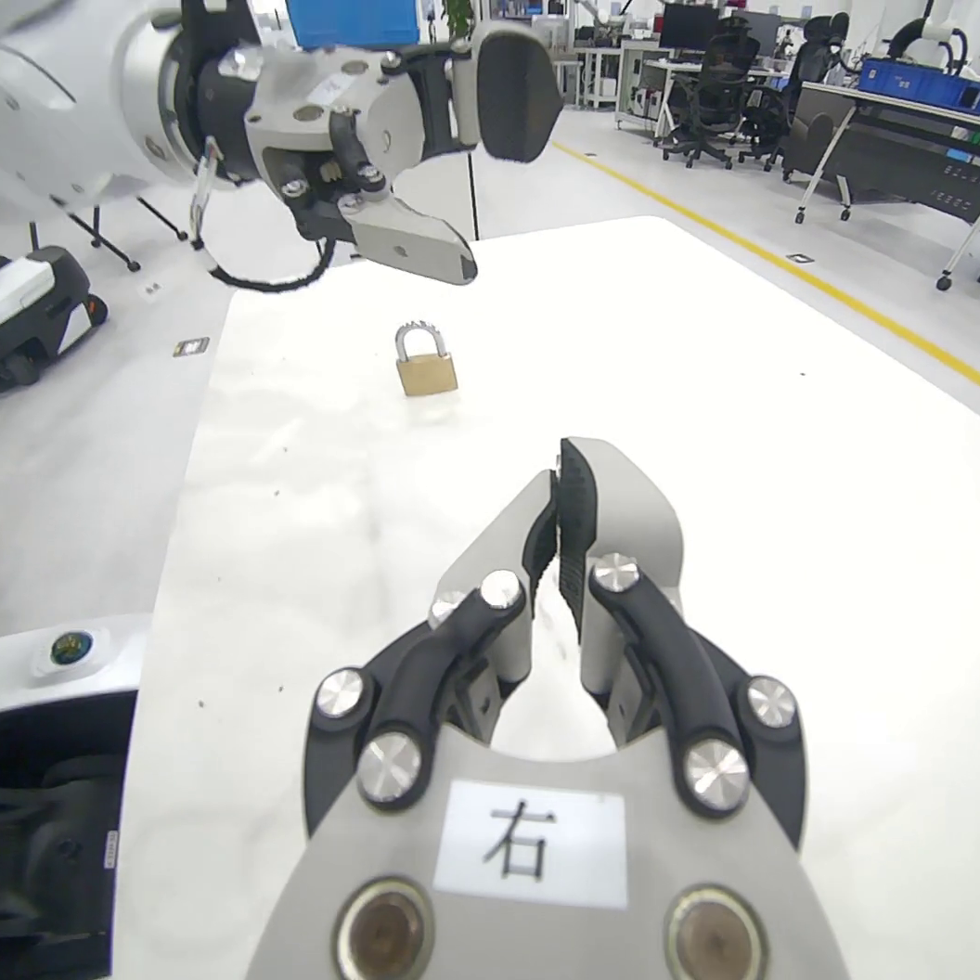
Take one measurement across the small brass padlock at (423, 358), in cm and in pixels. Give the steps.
True span ≈ 4.2 cm
Edge pixels: (397, 364), (447, 353)
Span in pixels = sqrt((447 - 397)^2 + (364 - 353)^2) = 51 px
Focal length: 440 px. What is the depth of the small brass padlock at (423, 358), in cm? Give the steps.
Distance = focal length * true span / span in pixels = 440 * 4.2 / 51 = 36.2 cm
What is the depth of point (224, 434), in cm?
35.2
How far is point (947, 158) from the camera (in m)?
2.132
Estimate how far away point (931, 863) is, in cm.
15.4
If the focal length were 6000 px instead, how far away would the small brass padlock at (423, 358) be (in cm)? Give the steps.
Distance = focal length * true span / span in pixels = 6000 * 4.2 / 51 = 494.1 cm
